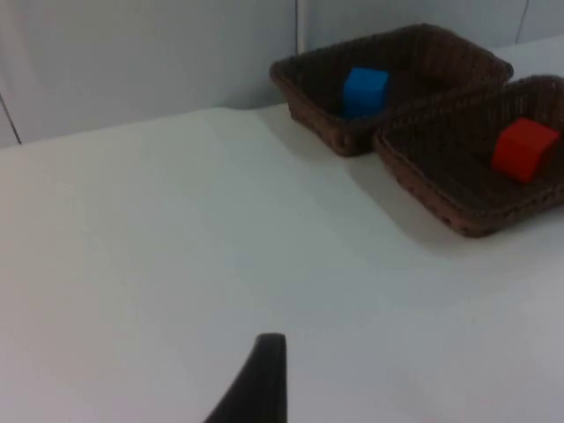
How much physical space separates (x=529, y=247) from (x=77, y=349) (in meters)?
0.461

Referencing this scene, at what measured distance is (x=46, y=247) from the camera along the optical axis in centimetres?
59.1

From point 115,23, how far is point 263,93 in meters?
0.232

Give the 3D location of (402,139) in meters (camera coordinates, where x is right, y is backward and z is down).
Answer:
(0.139, -0.644, -0.097)

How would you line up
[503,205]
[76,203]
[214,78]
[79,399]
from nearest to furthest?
[79,399] < [503,205] < [76,203] < [214,78]

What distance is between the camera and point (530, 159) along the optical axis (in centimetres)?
60.7

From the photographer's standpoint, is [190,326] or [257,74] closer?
[190,326]

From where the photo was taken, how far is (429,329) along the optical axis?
1.646 feet

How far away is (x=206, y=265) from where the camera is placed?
0.566m

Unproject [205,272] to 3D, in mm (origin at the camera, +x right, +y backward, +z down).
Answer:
(-82, -559, 53)

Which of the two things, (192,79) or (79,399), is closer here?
(79,399)

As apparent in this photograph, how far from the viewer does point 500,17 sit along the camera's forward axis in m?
0.878

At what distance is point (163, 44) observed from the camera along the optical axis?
27.92 inches

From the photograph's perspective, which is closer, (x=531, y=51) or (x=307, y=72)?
(x=307, y=72)

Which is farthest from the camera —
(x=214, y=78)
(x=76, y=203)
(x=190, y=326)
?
(x=214, y=78)

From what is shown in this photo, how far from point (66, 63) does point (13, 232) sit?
223mm

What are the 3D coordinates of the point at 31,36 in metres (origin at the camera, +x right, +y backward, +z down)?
(-0.300, -0.645, -0.218)

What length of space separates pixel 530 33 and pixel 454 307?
2.036 feet

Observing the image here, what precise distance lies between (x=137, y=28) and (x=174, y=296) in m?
0.358

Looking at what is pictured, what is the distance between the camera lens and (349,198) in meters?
0.640

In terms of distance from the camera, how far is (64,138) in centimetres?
74.5

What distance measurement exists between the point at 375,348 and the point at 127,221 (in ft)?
1.031

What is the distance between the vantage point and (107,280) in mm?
554
